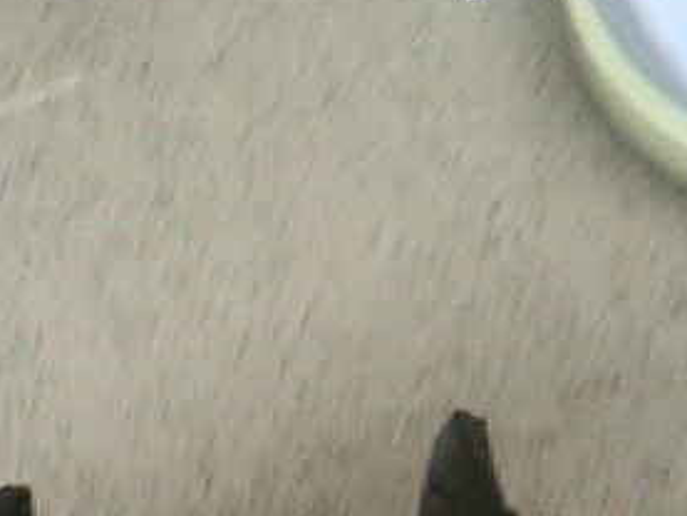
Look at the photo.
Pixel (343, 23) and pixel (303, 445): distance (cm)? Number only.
12
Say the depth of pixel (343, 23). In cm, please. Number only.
35
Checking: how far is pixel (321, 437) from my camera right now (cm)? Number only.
30
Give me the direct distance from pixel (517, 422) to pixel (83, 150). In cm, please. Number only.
14
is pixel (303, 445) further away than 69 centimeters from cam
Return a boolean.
False
